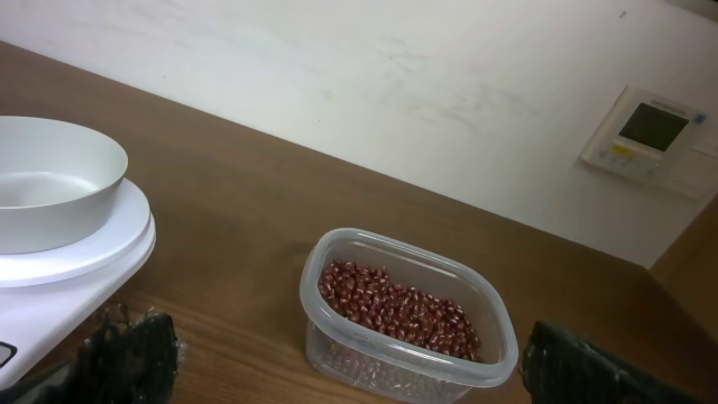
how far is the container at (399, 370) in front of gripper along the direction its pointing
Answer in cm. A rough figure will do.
10 cm.
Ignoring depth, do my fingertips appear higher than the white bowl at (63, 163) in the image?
No.
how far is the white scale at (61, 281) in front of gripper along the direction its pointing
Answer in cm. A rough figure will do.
12 cm.
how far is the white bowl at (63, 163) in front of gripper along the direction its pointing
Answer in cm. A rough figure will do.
21 cm.
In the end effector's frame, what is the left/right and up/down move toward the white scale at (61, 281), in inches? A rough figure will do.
It's 8 in to the left and 3 in down in the gripper's frame.
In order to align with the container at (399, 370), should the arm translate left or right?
Looks like right.
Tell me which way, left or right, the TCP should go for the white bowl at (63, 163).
Left, I think.
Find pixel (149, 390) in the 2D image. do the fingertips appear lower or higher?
In the 2D image, the fingertips appear higher than pixel (149, 390).
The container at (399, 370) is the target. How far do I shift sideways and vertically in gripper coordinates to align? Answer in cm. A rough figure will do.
The sideways and vertical offset from the gripper's axis to the container at (399, 370) is 3 cm to the right and 13 cm down.
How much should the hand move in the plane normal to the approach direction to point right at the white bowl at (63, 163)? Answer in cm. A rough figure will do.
The sideways and vertical offset from the gripper's axis to the white bowl at (63, 163) is 24 cm to the left and 2 cm down.
